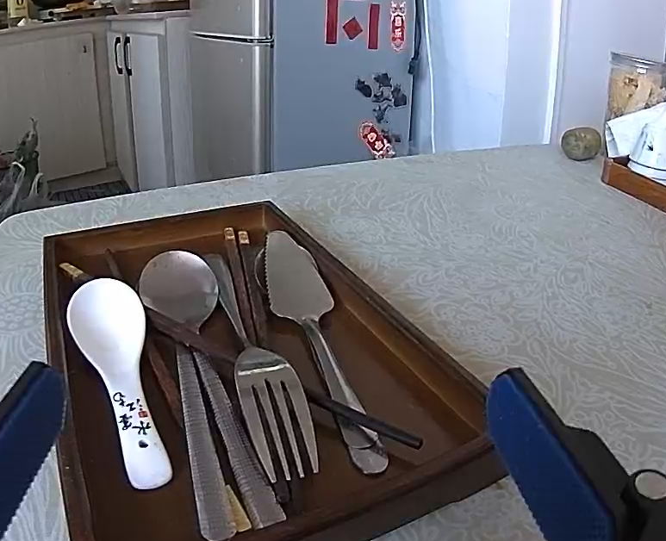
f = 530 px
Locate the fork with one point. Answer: x=272, y=407
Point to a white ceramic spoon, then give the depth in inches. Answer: x=117, y=369, 9 inches
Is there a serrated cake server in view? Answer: yes
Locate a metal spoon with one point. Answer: x=182, y=282
